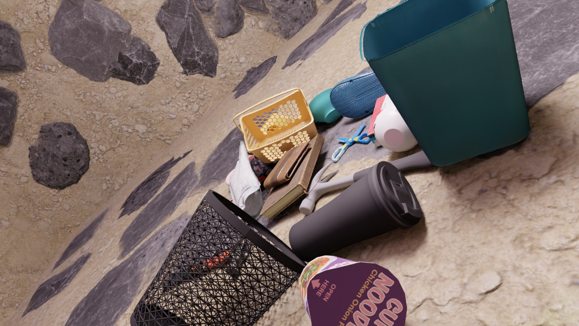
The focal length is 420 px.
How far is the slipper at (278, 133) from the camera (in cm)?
121.3
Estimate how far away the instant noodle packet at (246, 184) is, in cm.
113.0
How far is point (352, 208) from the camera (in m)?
0.620
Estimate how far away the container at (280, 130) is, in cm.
105.6
